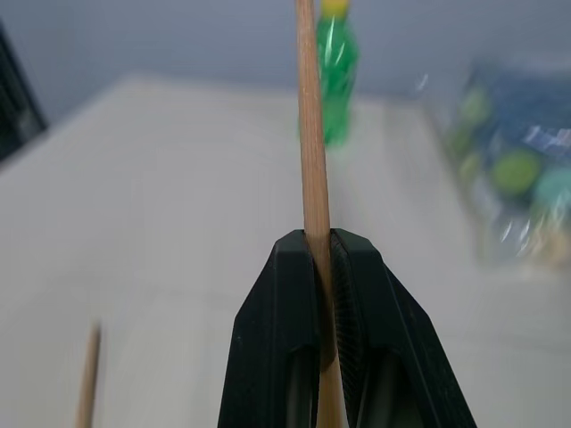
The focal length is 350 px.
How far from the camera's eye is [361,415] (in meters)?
0.067

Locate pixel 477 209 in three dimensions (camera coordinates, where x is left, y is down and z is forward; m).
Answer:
(-0.174, -0.005, 0.317)

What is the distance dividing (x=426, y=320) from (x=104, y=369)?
0.203 meters

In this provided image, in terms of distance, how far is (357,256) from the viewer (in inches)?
2.95

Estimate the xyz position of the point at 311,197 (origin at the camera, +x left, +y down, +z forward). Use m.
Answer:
(-0.007, -0.005, 0.098)

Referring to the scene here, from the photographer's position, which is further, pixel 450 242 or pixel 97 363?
pixel 450 242

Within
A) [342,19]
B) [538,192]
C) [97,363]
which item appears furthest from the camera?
[342,19]

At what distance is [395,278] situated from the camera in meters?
0.073

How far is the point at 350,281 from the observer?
0.070 metres

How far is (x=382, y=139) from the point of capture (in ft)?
1.419

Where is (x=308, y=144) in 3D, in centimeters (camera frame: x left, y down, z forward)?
(-0.7, -2.0, 10.3)

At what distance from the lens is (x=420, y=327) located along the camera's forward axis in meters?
0.064

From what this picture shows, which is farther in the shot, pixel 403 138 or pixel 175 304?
pixel 403 138

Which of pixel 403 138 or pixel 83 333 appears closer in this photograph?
pixel 83 333

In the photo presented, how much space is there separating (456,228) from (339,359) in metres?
0.275

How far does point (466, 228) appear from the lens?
31.0 cm

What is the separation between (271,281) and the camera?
0.230 feet

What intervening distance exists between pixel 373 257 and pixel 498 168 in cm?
29.2

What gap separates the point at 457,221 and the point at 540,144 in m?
0.096

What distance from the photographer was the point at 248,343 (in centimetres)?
6.1

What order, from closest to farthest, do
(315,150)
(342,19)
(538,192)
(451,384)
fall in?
(451,384)
(315,150)
(538,192)
(342,19)

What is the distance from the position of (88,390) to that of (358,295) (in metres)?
0.196

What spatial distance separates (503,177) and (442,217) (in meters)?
0.060
